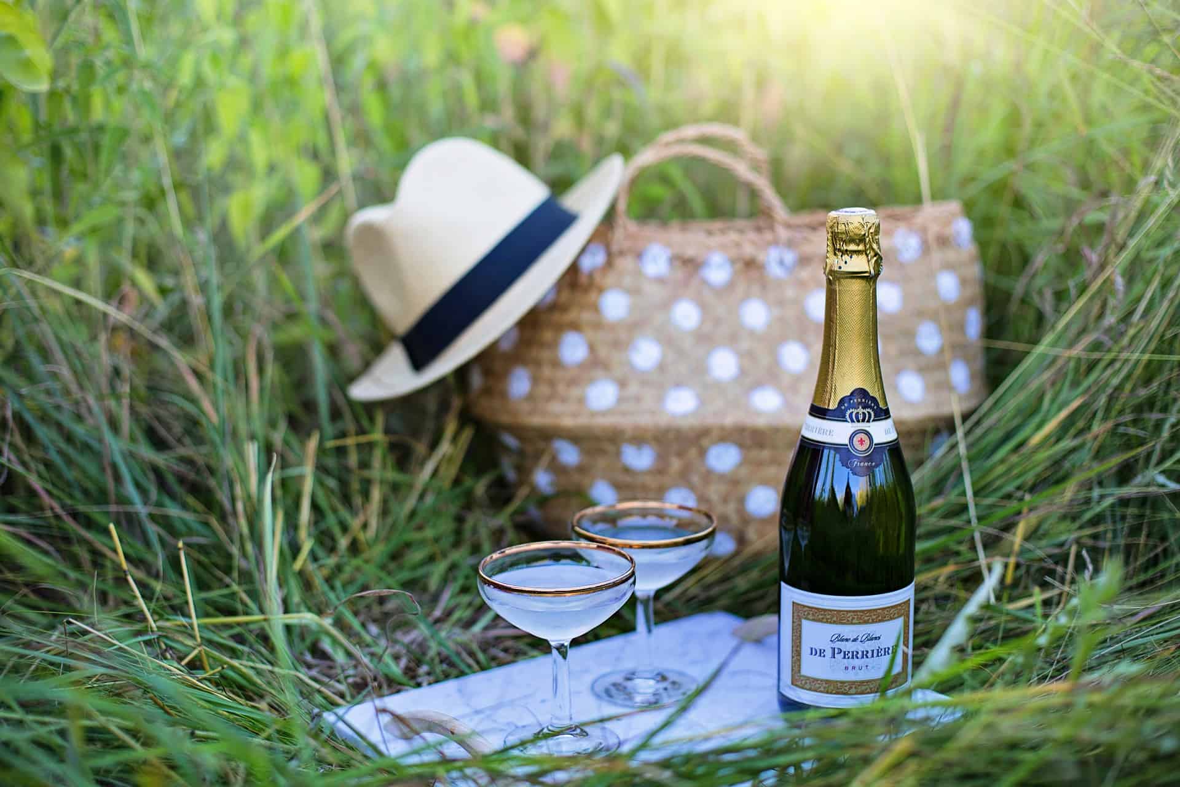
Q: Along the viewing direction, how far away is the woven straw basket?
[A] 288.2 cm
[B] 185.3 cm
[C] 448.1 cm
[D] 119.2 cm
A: [D]
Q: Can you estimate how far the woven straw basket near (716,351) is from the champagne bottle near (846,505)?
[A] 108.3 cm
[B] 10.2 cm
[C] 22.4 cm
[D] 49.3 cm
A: [C]
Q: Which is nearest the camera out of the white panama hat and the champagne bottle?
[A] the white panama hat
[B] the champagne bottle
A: [B]
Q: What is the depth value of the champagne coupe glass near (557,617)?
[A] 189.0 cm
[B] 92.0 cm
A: [B]
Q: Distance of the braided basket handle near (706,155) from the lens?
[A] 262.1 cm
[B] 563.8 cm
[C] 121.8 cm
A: [C]
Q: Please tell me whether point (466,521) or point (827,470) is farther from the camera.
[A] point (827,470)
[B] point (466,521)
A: [B]
